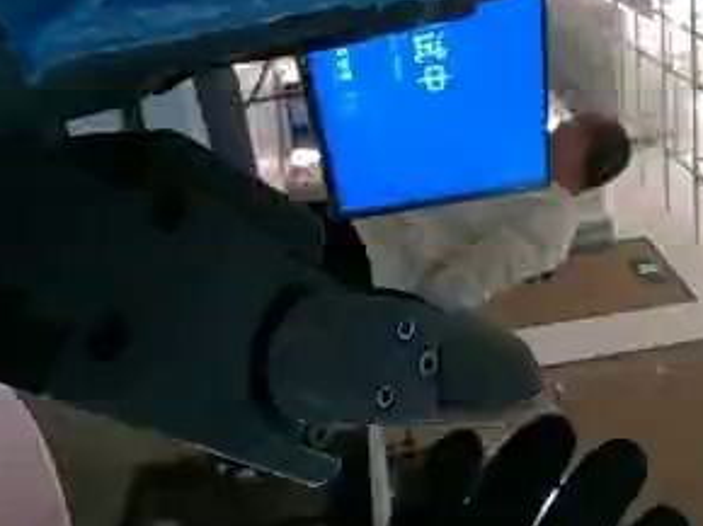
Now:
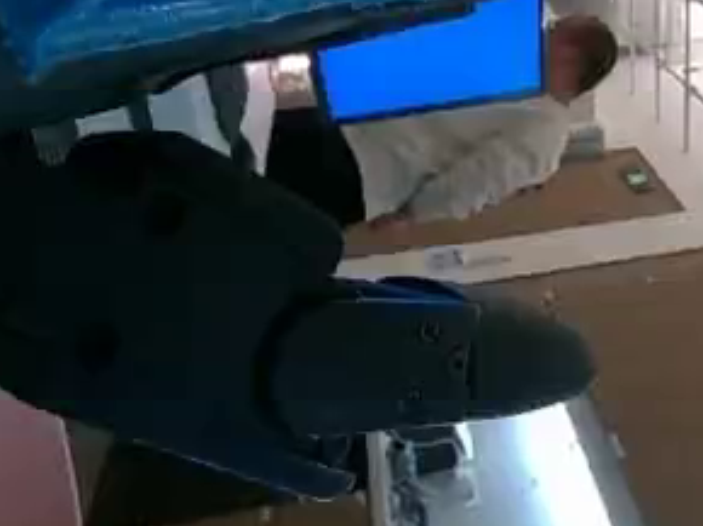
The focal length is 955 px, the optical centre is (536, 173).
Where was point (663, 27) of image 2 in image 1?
[670, 118]
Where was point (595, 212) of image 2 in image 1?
[605, 302]
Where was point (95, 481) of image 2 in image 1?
out of view
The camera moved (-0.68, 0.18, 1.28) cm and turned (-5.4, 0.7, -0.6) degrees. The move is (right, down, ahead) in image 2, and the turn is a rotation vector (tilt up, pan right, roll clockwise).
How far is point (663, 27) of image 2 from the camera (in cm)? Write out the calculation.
Match in image 1: (670, 118)
Lens distortion: small
Corrected for the turn = (670, 118) rotated by (5.4, -0.7, 0.6) degrees = (660, 28)
Parallax in x = 660 - 663 = -3 px, too small to triangulate
Estimated depth: about 456.2 cm
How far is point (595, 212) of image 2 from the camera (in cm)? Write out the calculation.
Match in image 1: (605, 302)
Lens distortion: small
Corrected for the turn = (605, 302) rotated by (5.4, -0.7, 0.6) degrees = (592, 212)
Parallax in x = 592 - 595 = -3 px, too small to triangulate
Estimated depth: about 385.5 cm
